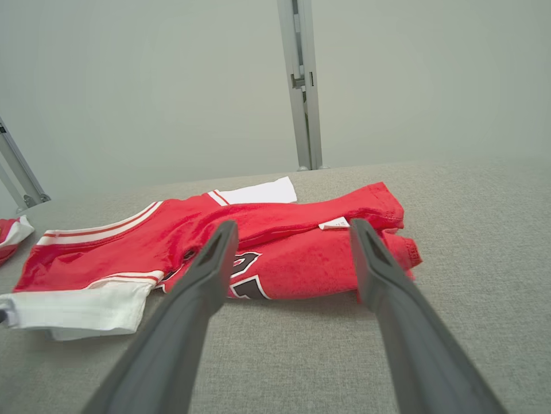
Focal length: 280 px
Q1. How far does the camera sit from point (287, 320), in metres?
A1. 0.240 metres or so.

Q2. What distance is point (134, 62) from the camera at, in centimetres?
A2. Looks like 79.2 centimetres.

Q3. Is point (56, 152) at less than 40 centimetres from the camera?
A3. No

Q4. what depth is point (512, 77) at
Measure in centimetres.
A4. 66.1 centimetres from the camera.

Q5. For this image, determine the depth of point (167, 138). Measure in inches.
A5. Roughly 35.2 inches from the viewpoint.

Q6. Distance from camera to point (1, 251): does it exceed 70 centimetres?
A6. No

